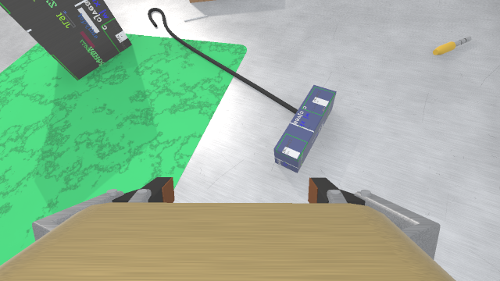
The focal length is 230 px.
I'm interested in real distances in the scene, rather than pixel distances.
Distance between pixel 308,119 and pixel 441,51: 22 centimetres
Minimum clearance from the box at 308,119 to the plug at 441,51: 17 centimetres
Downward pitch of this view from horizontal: 57 deg
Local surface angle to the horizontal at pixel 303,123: 0 deg
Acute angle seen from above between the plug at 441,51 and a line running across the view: 22 deg
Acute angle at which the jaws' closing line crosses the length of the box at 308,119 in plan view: 58 deg
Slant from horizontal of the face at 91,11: 90 deg
